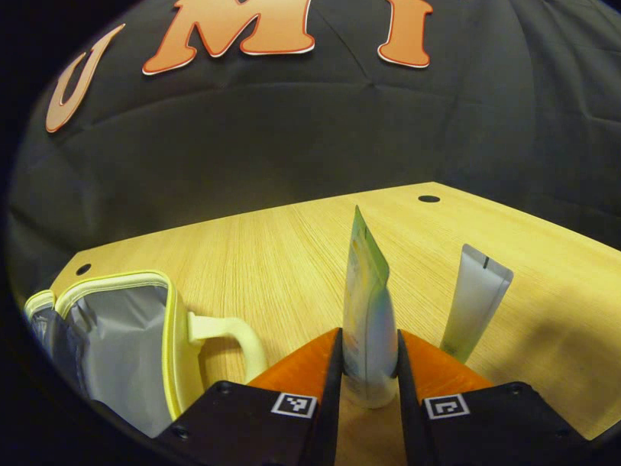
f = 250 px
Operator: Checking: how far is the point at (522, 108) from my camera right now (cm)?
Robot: ~37 centimetres.
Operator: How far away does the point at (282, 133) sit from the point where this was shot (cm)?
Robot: ~25 centimetres.
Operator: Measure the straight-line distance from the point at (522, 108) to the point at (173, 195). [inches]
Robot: ~30 inches.
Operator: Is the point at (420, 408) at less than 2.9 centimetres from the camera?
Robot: Nope.
